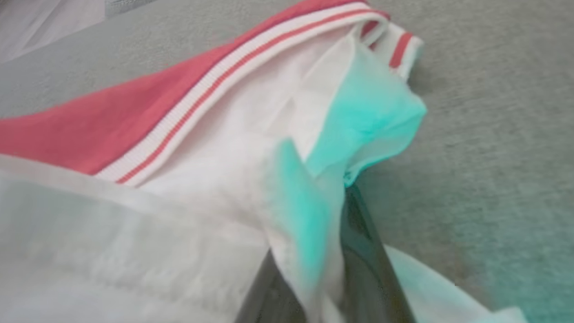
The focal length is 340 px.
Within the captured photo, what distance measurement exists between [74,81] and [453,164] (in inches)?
8.20

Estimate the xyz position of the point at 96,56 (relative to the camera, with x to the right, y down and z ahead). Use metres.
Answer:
(-0.117, -0.065, 0.221)

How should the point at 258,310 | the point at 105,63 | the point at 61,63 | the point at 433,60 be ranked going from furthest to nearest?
the point at 61,63
the point at 105,63
the point at 433,60
the point at 258,310

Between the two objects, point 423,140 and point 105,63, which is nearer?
point 423,140

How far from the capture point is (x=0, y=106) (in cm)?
22.4

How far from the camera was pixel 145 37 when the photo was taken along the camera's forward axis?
21.4 centimetres

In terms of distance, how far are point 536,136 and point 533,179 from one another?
15 millimetres

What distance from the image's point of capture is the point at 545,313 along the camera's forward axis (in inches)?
2.64

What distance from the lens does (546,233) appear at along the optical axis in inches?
2.96

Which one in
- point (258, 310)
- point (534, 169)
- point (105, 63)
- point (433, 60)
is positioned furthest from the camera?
point (105, 63)

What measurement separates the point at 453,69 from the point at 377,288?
0.085m

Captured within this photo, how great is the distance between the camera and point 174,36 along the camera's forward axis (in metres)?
0.200

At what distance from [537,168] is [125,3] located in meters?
0.489

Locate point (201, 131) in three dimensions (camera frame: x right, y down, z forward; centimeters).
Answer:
(-2.9, -1.0, 11.9)

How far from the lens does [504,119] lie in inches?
3.77

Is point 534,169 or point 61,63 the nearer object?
point 534,169

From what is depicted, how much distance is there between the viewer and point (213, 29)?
0.618 feet

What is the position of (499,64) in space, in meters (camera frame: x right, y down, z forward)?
(0.072, -0.033, 0.108)

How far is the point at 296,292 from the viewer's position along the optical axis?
70 millimetres

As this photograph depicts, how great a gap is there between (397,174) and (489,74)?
0.162 feet

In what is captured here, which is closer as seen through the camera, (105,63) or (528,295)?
(528,295)

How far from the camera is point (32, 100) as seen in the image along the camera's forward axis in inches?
8.20
